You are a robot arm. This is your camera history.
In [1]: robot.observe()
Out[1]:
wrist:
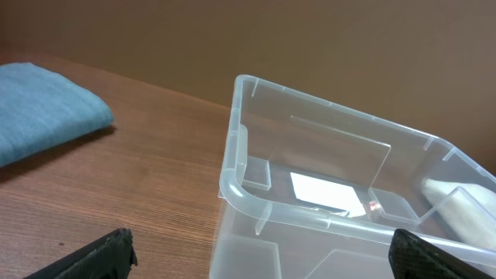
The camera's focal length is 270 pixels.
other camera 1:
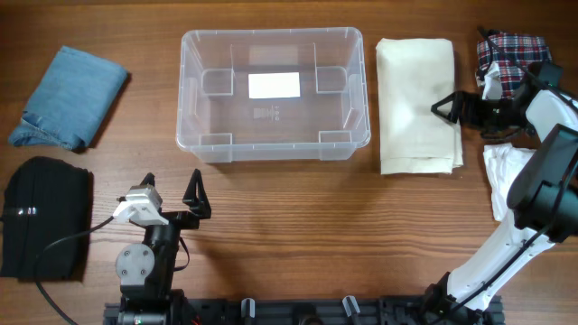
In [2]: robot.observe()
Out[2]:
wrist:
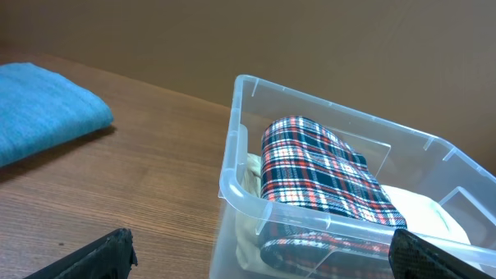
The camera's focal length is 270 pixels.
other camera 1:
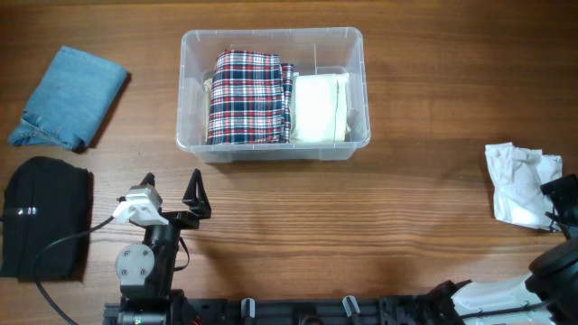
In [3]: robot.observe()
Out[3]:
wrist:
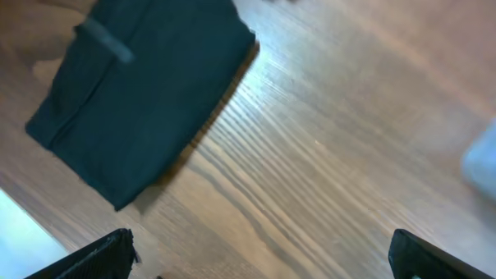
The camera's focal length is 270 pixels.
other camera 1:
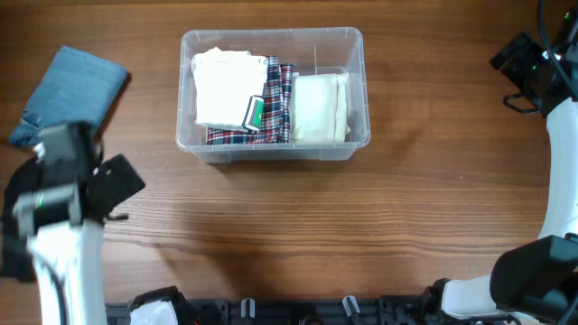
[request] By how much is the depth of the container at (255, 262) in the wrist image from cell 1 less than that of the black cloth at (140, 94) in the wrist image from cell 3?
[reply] 0.054 m
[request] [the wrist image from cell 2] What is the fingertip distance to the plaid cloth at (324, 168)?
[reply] around 0.228 m
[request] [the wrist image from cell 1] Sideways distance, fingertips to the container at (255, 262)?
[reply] 0.006 m left
